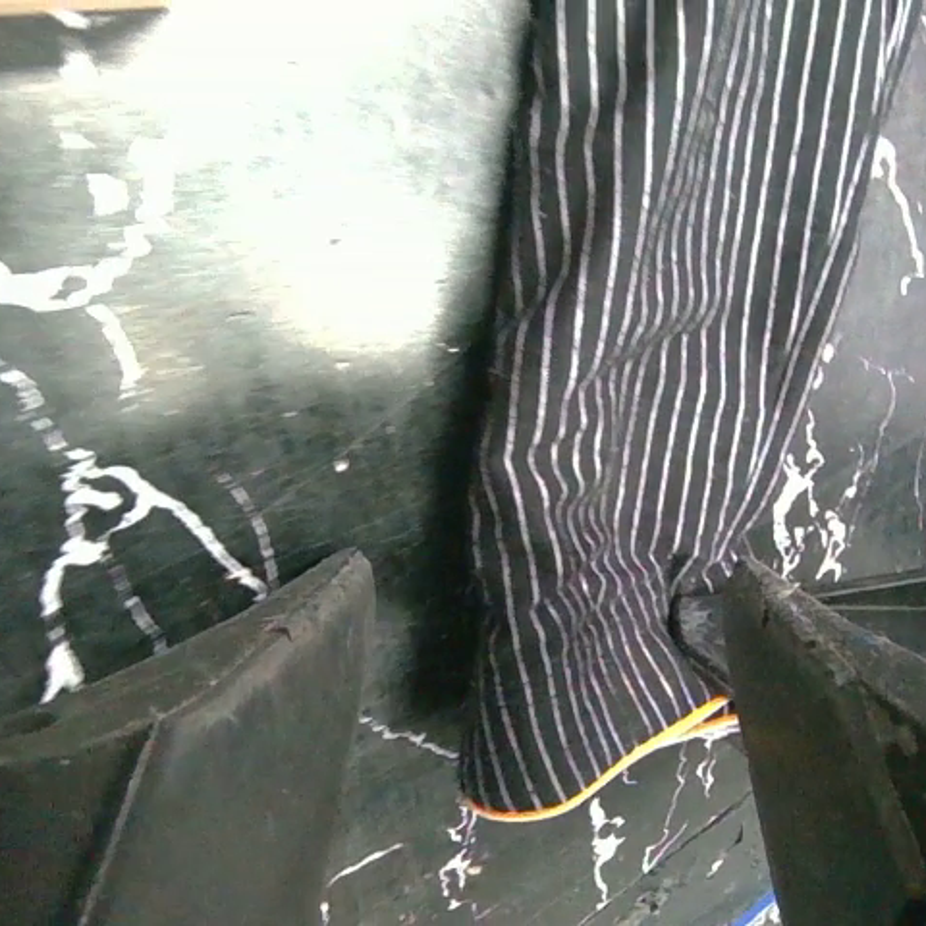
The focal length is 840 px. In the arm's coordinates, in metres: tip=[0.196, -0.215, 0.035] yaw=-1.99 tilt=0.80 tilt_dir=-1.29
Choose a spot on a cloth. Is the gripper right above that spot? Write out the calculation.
Cloth: pixel (701, 101)
Where the gripper would land: (501, 542)
Offset right in the image ≈ 0.049 m
Offset up in the image ≈ 0.078 m
Image right, in the arm's axes = (cos(yaw), sin(yaw)) = (cos(-1.99), sin(-1.99)) = (-0.407, -0.913)
Image up, in the arm's axes = (-sin(yaw), cos(yaw)) = (0.913, -0.407)
Move = offset right × image right + offset up × image up = 0.049 × (-0.407, -0.913) + 0.078 × (0.913, -0.407) = (0.051, -0.076) m
Target = tip + move = (0.196, -0.215) + (0.051, -0.076) = (0.247, -0.291) m
Distance to move = √(0.051² + (-0.076)²) = 0.092 m
Lined up (within 0.02 m)? 0.092 ≥ 0.02, so no
